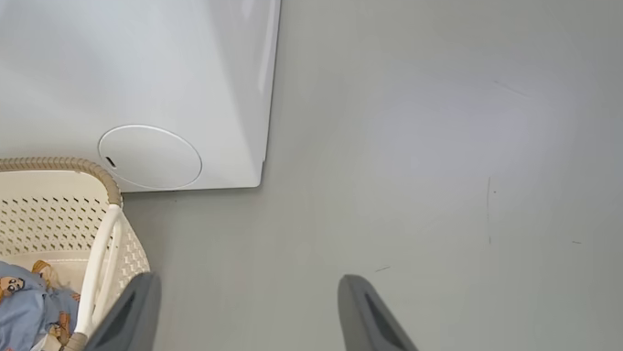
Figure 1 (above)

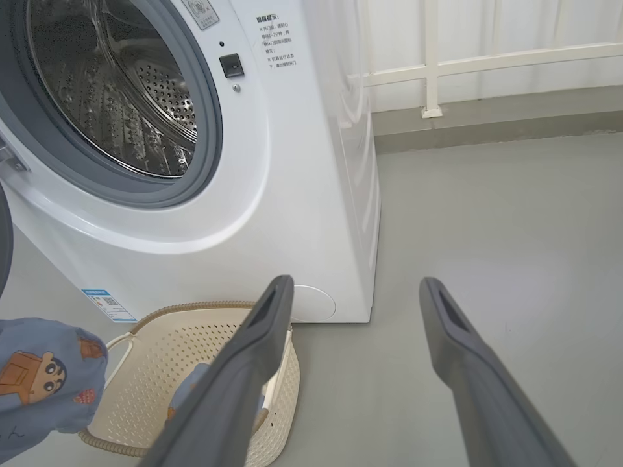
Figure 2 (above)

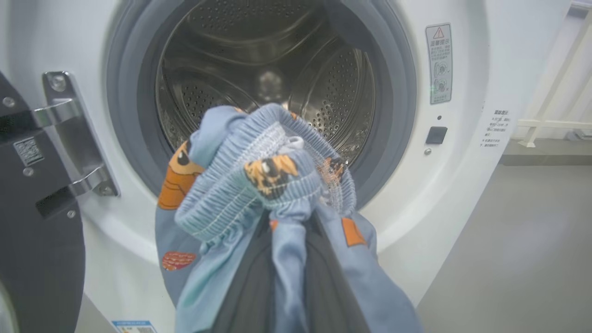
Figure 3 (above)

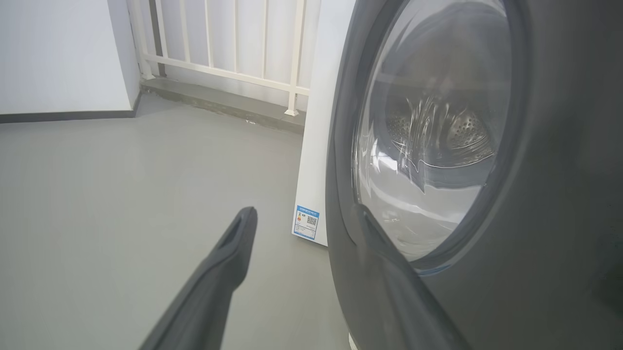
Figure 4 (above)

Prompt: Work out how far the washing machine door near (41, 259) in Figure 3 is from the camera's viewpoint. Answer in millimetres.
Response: roughly 182 millimetres

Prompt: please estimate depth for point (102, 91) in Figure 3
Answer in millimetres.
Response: roughly 198 millimetres

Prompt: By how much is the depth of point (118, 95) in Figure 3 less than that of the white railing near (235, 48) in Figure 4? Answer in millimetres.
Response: 1093 millimetres

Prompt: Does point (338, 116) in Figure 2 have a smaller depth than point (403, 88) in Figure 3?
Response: no

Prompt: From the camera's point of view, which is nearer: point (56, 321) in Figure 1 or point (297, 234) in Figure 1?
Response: point (56, 321) in Figure 1

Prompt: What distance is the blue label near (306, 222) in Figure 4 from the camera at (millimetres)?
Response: roughly 656 millimetres

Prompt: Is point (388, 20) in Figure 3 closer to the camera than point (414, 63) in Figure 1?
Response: yes

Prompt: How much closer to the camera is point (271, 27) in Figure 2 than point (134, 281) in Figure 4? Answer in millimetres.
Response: 243 millimetres

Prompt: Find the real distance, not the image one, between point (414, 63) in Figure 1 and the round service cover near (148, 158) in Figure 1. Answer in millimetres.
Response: roughly 347 millimetres

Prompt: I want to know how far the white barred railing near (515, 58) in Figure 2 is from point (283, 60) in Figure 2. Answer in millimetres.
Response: roughly 952 millimetres

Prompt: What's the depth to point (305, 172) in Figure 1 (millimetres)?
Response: roughly 518 millimetres

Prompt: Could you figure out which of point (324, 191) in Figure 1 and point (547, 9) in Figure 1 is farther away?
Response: point (547, 9) in Figure 1

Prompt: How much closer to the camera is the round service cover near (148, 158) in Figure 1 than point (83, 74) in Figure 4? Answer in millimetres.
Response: 678 millimetres

